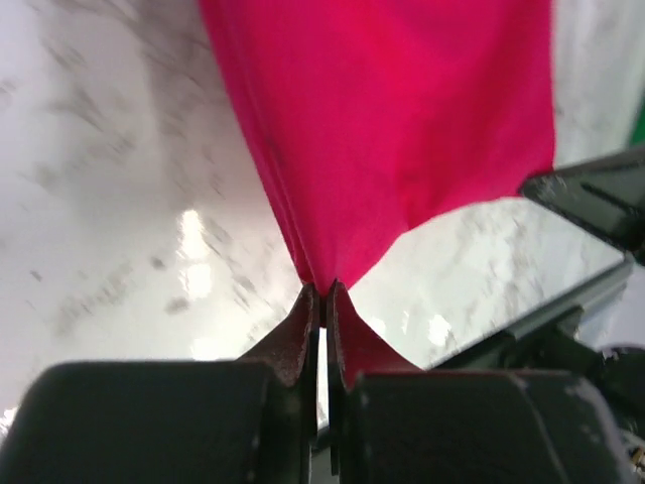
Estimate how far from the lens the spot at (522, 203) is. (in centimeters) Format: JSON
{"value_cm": 36.0}
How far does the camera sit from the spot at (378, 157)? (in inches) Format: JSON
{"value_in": 8.5}
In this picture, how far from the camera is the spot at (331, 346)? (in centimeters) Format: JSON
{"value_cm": 8.9}
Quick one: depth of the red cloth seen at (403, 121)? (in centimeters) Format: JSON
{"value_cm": 22.3}
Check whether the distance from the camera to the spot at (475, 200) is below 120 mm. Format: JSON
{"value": false}
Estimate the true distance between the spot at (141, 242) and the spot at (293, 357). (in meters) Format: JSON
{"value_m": 0.118}
